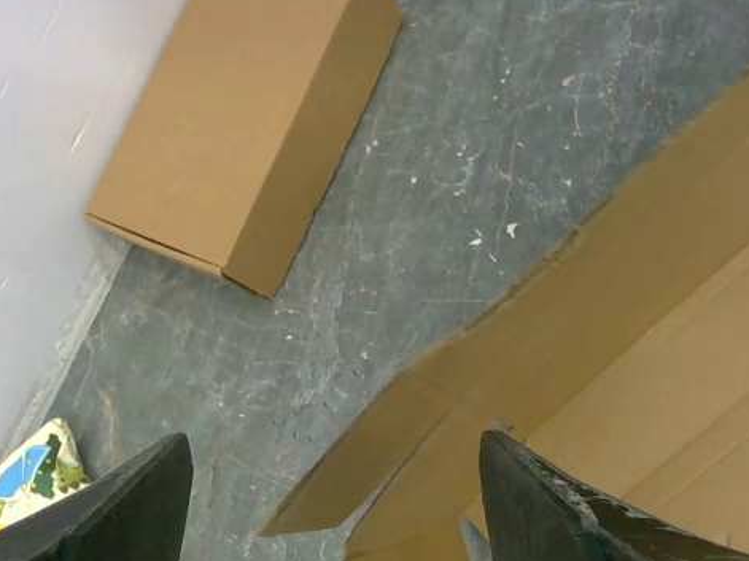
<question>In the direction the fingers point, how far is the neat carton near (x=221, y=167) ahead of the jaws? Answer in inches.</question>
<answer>13.4 in.</answer>
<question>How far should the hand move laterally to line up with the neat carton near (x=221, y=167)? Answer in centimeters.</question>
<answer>8.3 cm to the left.</answer>
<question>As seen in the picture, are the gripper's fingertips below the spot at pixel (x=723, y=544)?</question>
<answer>No.</answer>
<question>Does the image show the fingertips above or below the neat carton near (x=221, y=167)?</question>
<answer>Below.</answer>
